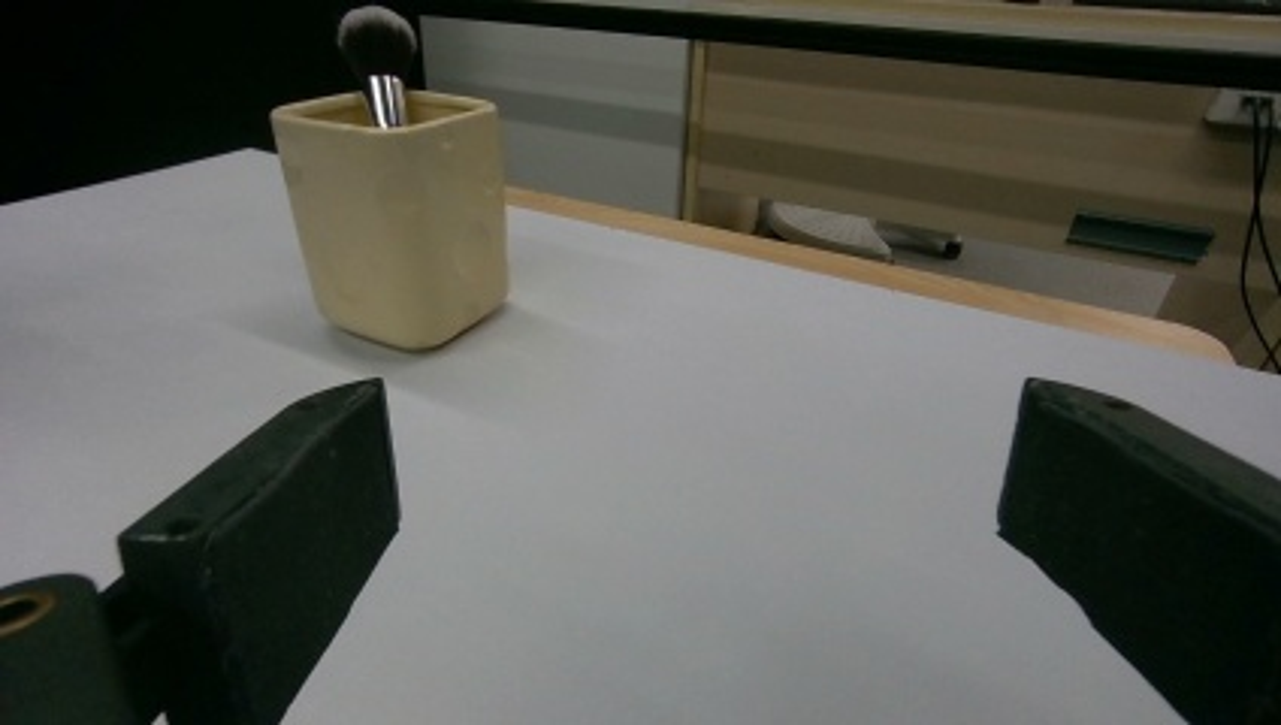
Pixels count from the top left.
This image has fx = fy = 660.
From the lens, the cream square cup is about 281 mm away.
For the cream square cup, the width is 97 mm.
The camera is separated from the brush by 319 mm.
